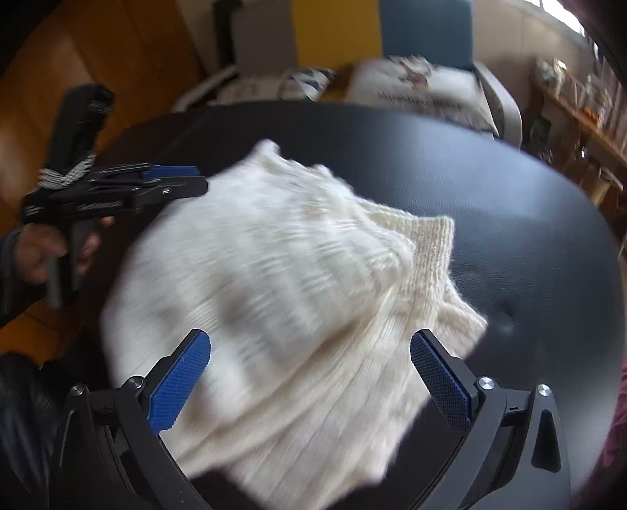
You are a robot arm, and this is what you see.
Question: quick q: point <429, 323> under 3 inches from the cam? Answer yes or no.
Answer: no

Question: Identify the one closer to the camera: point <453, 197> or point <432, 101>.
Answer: point <453, 197>

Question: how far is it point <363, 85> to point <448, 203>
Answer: about 26.5 inches

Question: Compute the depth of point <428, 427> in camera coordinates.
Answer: about 5.1 inches

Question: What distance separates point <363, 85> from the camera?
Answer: about 25.1 inches

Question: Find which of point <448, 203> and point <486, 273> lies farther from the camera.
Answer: point <448, 203>

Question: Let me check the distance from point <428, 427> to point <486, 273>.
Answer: about 5.5 inches

